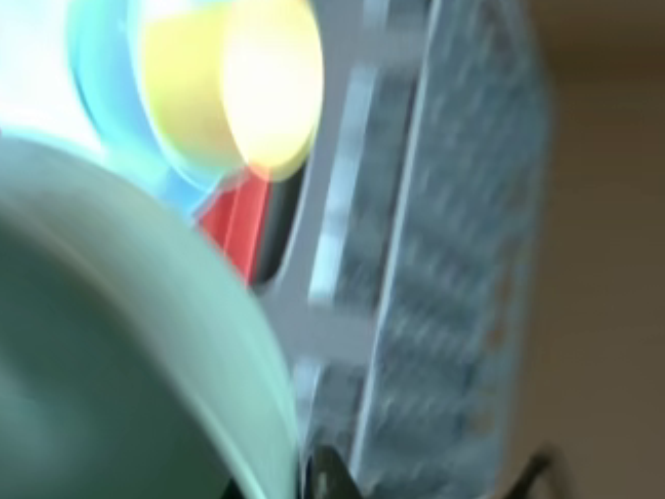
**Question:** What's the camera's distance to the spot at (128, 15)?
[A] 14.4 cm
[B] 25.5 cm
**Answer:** B

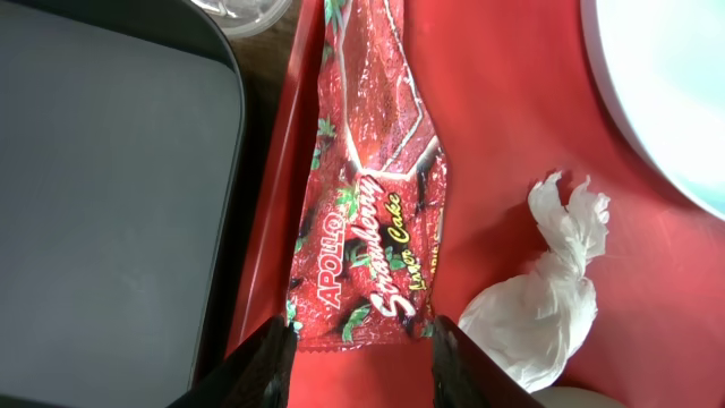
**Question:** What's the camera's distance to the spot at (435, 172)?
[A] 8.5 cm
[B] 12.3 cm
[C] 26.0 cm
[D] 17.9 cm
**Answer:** B

